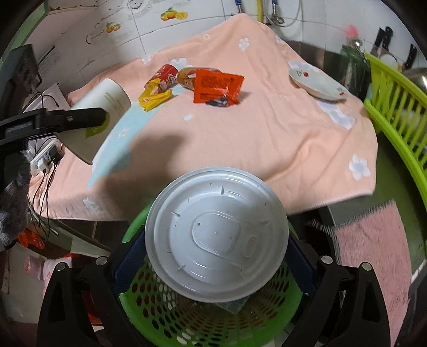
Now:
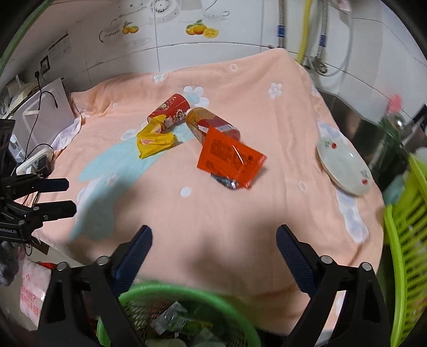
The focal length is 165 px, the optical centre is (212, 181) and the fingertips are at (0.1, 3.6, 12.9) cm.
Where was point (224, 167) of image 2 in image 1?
[215, 92]
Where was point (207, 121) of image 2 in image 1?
[194, 70]
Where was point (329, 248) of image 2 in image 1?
[321, 132]
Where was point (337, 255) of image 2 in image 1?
[331, 137]
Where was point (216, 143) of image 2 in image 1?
[204, 78]
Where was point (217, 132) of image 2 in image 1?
[203, 71]
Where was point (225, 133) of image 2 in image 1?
[209, 71]
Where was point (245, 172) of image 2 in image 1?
[231, 88]
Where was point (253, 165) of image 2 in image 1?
[236, 83]
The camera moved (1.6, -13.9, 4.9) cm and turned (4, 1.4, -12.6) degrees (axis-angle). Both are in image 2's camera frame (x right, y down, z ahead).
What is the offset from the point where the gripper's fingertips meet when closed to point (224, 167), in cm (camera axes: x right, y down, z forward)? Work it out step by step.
In image 1: (215, 92)
Lens distortion: too large to triangulate
Depth by eye ≈ 28.3 cm
Right of the camera = (x - centre x) · depth / focal length = (224 - 212) · 28.3 / 165 = 2.1 cm
Down from the camera = (y - centre y) · depth / focal length = (167 - 181) · 28.3 / 165 = -2.4 cm
Offset = (right, down, depth) - fingertips = (2.1, -2.4, 28.3) - (0.1, 3.6, 12.9) = (2.0, -6.0, 15.4) cm
Is that point where the fingertips would close? no
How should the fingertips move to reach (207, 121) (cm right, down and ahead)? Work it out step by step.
In image 1: (194, 70)
Lens distortion: too large to triangulate
Depth by eye ≈ 32.1 cm
Right of the camera ≈ -1.1 cm
Down from the camera ≈ -12.4 cm
Offset = (right, down, depth) - fingertips = (-1.1, -12.4, 32.1) - (0.1, 3.6, 12.9) = (-1.2, -16.0, 19.2) cm
Is that point where the fingertips would close? no
